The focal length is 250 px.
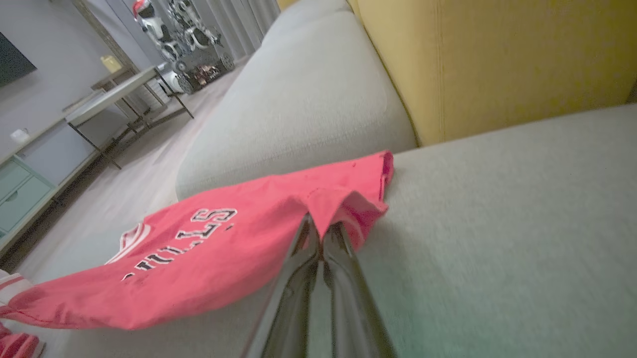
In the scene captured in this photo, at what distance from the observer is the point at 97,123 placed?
213.5 centimetres

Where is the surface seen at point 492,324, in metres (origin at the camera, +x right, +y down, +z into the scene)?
(0.107, 0.078, 0.148)

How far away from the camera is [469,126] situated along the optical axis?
0.376 meters

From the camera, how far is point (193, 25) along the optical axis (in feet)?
8.654

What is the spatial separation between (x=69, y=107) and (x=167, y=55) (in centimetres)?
124.6

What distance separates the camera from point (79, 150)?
194.0 cm

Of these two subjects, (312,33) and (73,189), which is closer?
(312,33)

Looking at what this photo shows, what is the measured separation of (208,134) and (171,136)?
1651mm

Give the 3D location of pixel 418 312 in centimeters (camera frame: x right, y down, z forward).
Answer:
(6.8, 7.8, 16.7)

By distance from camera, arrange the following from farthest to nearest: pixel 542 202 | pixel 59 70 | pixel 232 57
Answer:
pixel 232 57 > pixel 59 70 > pixel 542 202

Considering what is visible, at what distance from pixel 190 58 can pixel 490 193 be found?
132.75 inches

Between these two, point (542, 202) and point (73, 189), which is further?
point (73, 189)

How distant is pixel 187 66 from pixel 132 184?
1807 millimetres

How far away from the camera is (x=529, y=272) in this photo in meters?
0.160

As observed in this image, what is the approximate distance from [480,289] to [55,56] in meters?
3.453

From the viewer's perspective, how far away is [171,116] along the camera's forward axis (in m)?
2.060

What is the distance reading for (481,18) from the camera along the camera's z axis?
27.3cm

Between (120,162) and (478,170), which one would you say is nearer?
(478,170)

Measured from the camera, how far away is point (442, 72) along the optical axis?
0.337 m

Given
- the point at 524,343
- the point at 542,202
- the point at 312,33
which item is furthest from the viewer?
the point at 312,33

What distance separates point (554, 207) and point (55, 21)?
3719mm

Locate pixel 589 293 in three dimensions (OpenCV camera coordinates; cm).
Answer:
(16.5, 5.8, 14.0)

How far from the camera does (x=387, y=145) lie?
458 mm
